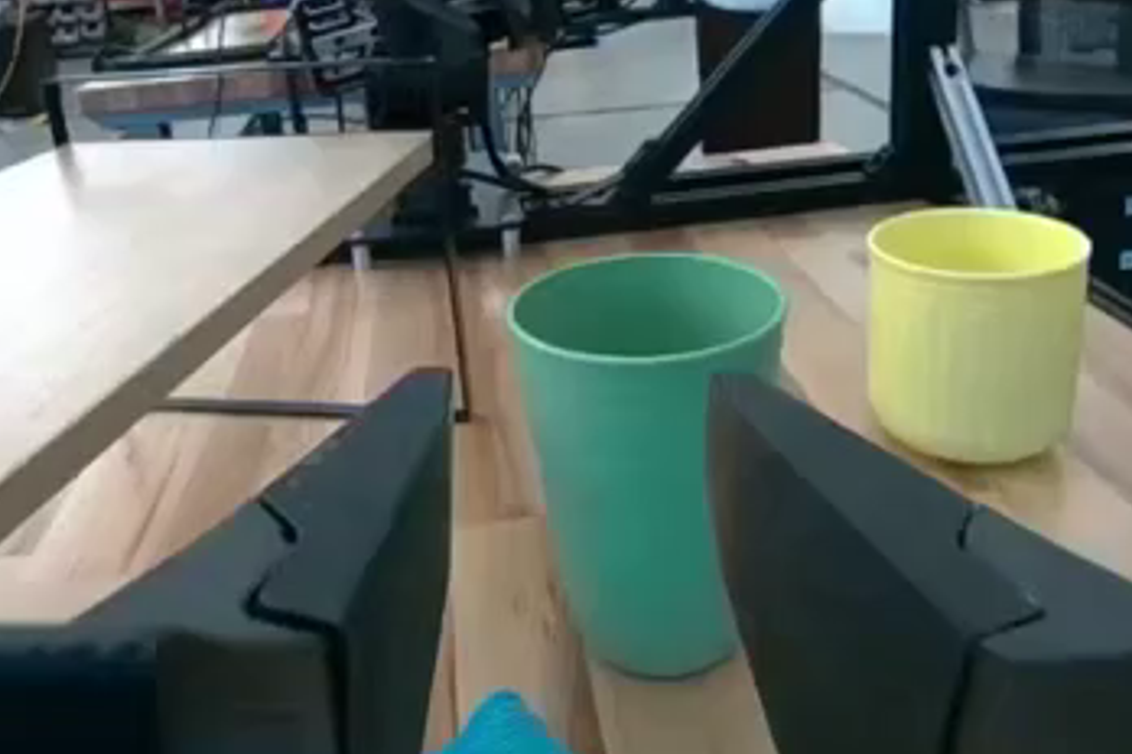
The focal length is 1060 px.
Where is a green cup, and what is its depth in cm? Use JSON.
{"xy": [645, 453], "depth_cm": 29.7}
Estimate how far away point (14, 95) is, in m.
5.012
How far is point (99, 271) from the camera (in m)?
0.328
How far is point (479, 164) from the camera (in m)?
0.812
